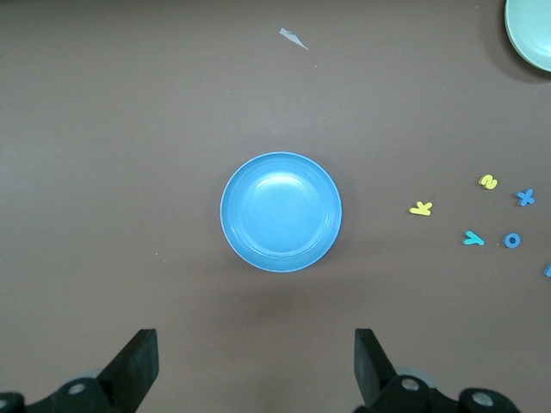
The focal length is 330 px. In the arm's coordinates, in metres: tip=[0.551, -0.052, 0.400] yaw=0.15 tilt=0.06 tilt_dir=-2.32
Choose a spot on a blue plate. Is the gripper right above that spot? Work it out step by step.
Blue plate: pixel (280, 206)
Going straight down, the gripper lands at: (283, 217)
Offset right in the image ≈ -0.004 m
Offset up in the image ≈ 0.019 m
Image right, in the arm's axes = (cos(yaw), sin(yaw)) = (cos(0.15), sin(0.15)) = (0.989, 0.149)
Image up, in the arm's axes = (-sin(yaw), cos(yaw)) = (-0.149, 0.989)
Move = offset right * image right + offset up * image up = -0.004 * (0.989, 0.149) + 0.019 * (-0.149, 0.989) = (-0.007, 0.018) m
Goal = tip + move = (0.551, -0.052) + (-0.007, 0.018) = (0.544, -0.034) m
Distance to move = sqrt((-0.007)^2 + 0.018^2) = 0.019 m
Lined up (within 0.02 m)? 0.019 < 0.02, so yes
